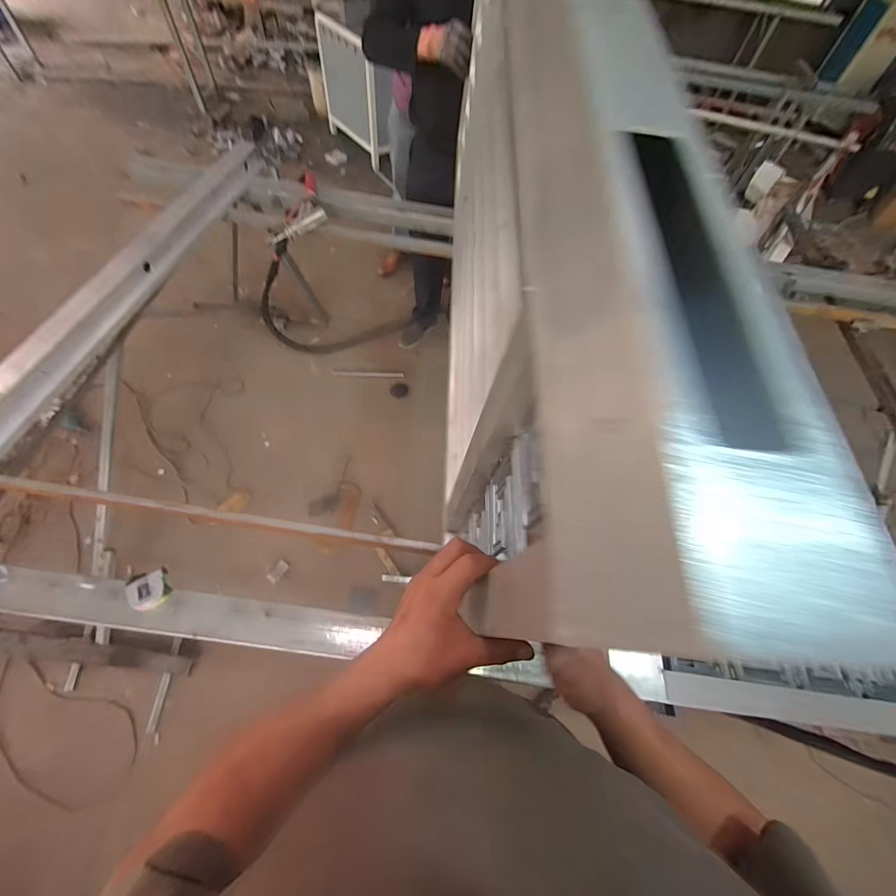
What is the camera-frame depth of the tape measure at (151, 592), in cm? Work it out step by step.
Edges: (126, 598), (170, 584)
Actual span across the line of sight ≈ 8.7 cm
Span in pixels = √((170 − 126)² + (598 − 584)²) = 46 px
Focal length ≈ 390 px
Depth = focal length × actual span / span in pixels = 390 × 8.7 / 46 = 73.8 cm
